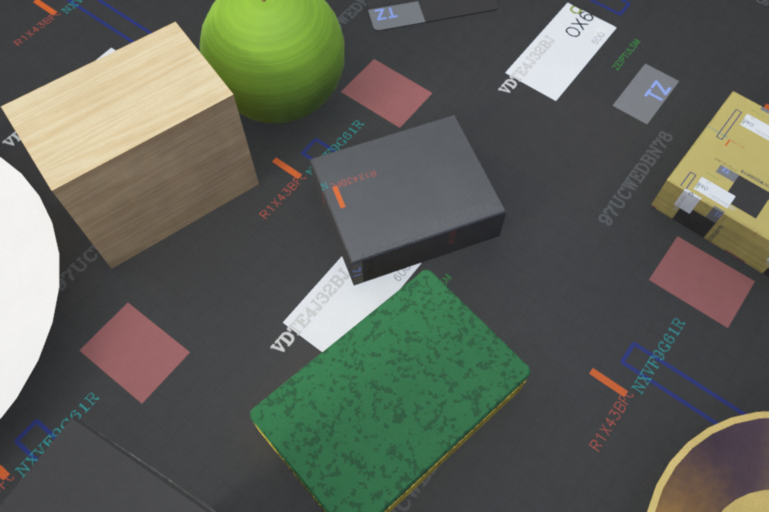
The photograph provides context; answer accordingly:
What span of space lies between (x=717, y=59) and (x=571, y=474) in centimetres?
28.8

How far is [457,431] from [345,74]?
242 mm

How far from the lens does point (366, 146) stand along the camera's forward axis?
394mm

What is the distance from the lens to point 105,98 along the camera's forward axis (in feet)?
1.130

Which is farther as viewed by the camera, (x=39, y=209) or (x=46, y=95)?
(x=39, y=209)

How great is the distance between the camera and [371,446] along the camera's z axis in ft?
1.055

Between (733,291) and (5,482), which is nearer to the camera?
(5,482)

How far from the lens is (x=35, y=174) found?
0.419 m

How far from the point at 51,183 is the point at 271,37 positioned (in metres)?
0.133

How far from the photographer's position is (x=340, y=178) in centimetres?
38.5

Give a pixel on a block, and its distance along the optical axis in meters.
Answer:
[137,142], 0.332 meters

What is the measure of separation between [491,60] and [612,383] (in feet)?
0.719

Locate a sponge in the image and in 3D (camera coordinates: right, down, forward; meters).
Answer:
[390,399], at (0.003, 0.067, 0.331)

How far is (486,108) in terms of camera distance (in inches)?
17.38

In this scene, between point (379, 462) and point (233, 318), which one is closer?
point (379, 462)

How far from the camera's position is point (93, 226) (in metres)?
0.356

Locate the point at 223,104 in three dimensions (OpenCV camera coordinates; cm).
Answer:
(-7.8, -7.4, 34.6)

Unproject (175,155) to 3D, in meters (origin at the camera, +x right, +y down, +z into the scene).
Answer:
(-0.103, -0.050, 0.353)

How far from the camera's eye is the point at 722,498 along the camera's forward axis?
0.330 meters
